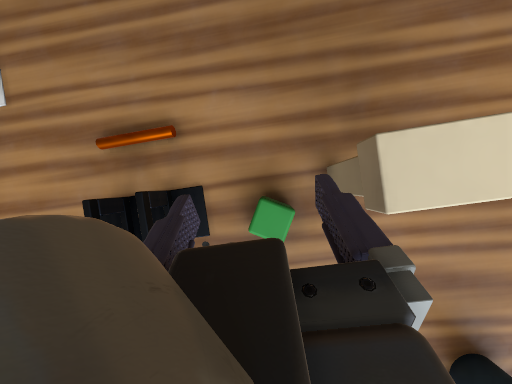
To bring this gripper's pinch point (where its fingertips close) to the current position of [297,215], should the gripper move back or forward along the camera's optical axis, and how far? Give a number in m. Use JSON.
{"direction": "forward", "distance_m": 0.146}

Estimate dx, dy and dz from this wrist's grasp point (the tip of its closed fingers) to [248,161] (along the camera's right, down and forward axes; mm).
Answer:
(-10, -53, 149)

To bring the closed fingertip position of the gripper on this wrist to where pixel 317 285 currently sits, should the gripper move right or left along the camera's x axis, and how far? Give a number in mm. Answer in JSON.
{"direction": "right", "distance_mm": 21}

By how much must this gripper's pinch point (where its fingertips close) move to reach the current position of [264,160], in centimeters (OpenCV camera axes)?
(1.5, -5.4, 14.7)

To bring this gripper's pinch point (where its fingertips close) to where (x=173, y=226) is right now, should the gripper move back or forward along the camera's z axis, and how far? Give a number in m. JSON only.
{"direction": "back", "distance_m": 0.036}

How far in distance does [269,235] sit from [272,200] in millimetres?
46

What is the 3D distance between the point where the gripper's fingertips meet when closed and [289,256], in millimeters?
183

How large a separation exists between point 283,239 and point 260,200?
0.191 feet

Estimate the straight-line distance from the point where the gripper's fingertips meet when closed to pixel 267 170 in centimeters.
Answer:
15.4

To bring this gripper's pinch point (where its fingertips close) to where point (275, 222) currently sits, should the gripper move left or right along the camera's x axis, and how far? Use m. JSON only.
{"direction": "right", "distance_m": 0.027}

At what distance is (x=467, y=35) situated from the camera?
27.9 cm

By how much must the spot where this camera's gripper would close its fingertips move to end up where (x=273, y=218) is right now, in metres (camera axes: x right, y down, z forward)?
(0.024, 0.028, 0.099)

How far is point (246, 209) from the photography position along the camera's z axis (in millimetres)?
310

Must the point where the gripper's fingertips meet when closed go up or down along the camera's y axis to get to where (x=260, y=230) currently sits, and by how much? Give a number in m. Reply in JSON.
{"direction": "down", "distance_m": 0.044}

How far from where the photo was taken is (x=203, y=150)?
0.312 m

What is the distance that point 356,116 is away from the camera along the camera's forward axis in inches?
11.55

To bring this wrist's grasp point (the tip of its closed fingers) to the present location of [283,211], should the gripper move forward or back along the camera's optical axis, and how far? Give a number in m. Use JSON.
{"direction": "forward", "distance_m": 0.098}

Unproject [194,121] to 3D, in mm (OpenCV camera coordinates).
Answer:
(-96, -110, 312)

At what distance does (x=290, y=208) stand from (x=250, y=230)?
5.9cm

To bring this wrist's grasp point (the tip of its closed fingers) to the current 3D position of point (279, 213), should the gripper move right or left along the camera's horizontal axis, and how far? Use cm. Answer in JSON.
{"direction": "right", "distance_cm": 3.2}
